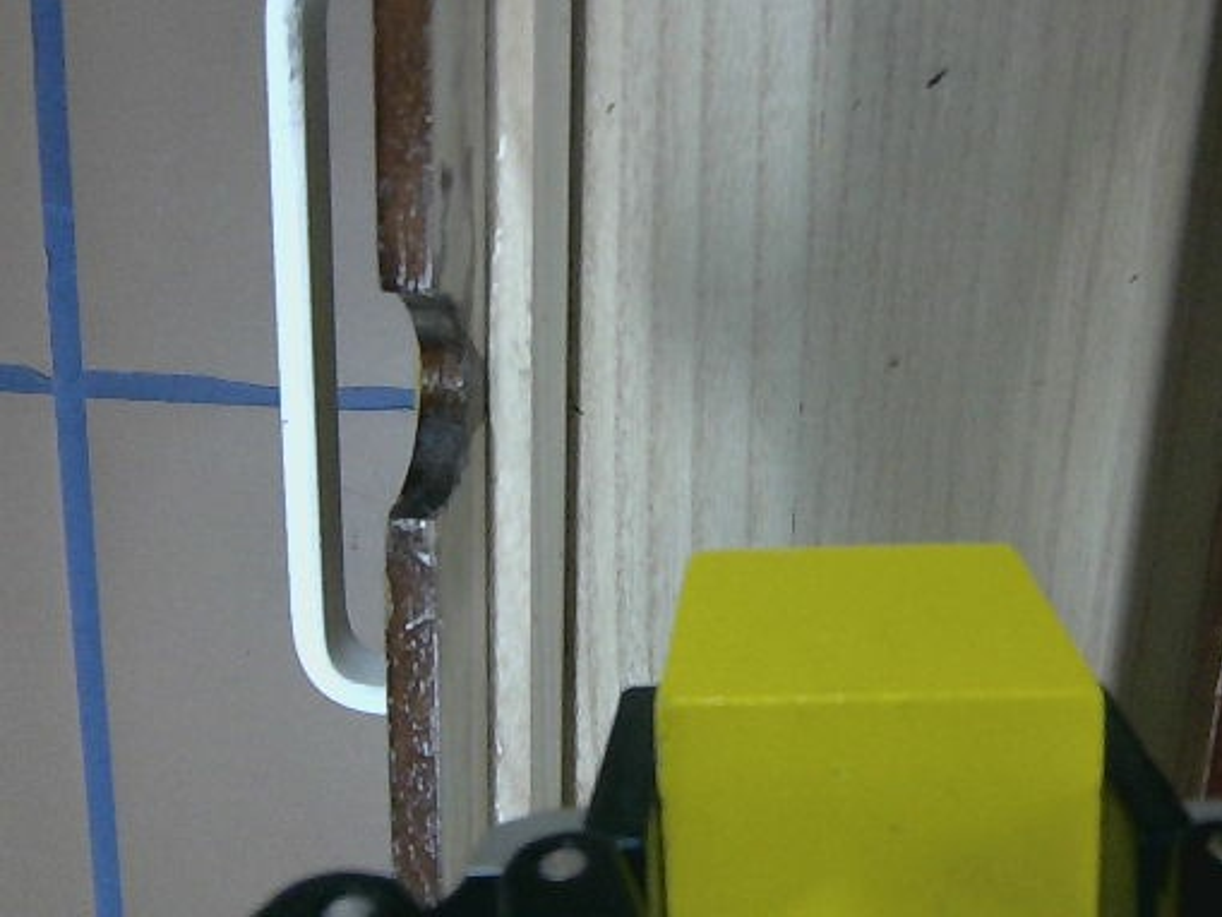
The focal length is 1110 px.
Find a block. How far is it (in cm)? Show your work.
Position in the image: (882, 714)
Edge pixels: (659, 730), (1103, 730)
Apparent span = 1103 - 659 = 444 px
Physical span ≈ 5.0 cm
Distance from the camera = focal length × physical span / apparent span = 1110 × 5.0 / 444 = 12.5 cm
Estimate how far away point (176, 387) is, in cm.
38.2
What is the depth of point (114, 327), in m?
0.376
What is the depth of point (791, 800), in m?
0.126
